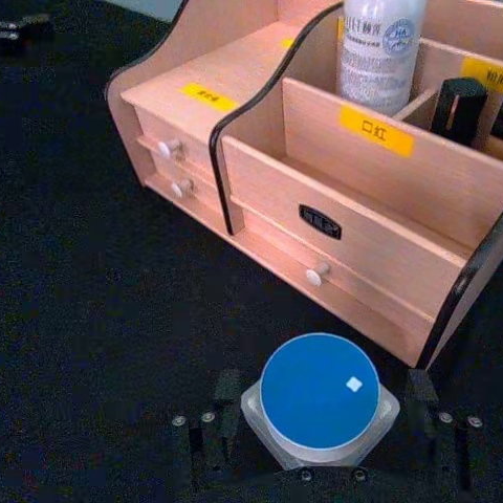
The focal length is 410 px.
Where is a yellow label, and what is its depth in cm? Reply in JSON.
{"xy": [373, 130], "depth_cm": 24.0}
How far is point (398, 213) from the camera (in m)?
0.267
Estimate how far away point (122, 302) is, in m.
0.280
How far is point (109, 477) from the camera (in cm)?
21.2
